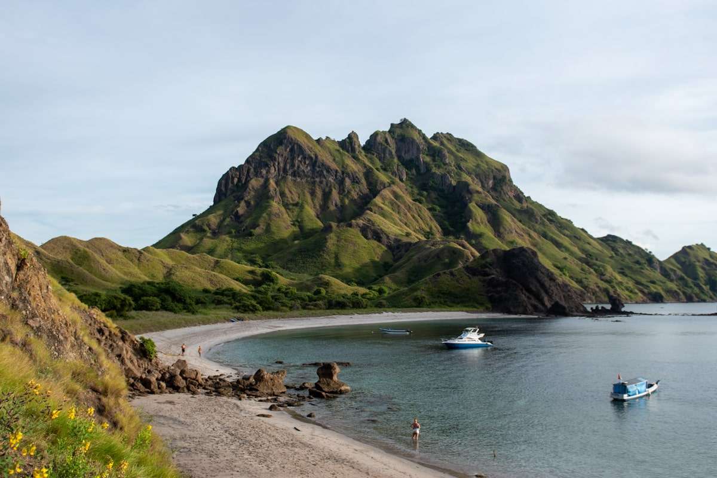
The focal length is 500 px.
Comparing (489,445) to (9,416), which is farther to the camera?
(489,445)

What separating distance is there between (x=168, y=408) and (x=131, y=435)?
16826 mm

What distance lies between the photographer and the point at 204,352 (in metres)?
78.1

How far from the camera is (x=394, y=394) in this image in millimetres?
49781

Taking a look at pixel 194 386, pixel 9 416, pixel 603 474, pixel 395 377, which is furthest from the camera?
pixel 395 377

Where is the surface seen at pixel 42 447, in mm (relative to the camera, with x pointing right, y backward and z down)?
(-6284, -9836, 4136)

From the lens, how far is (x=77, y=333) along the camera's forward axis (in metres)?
24.6

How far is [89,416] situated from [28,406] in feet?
9.27

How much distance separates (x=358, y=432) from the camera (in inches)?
1369

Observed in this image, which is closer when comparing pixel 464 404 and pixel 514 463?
pixel 514 463

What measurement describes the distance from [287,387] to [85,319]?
72.0 feet

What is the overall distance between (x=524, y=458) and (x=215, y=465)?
63.6 ft

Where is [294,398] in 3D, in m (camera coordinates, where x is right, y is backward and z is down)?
(-5.86, -45.59, 14.66)

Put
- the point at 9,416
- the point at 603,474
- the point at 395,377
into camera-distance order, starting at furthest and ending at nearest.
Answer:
the point at 395,377 → the point at 603,474 → the point at 9,416

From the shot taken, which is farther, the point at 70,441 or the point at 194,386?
the point at 194,386

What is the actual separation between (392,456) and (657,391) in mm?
40861

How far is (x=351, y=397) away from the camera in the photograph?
4759 cm

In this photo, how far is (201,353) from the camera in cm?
7462

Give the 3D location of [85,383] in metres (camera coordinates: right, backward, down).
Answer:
(-10.72, -19.42, 5.68)

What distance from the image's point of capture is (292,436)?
30.5m

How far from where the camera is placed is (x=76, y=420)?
10180 millimetres

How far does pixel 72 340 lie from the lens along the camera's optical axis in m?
23.0

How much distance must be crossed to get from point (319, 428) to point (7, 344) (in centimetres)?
2247
